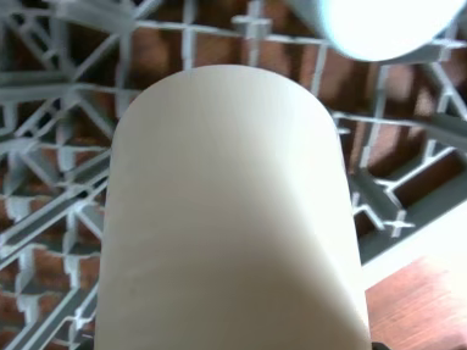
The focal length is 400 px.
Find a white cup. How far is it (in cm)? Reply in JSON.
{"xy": [226, 244], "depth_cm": 7.5}
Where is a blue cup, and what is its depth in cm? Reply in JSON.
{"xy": [382, 18], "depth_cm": 13.3}
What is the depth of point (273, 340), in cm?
7.0
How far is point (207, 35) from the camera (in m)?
0.234
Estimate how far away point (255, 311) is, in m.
0.071
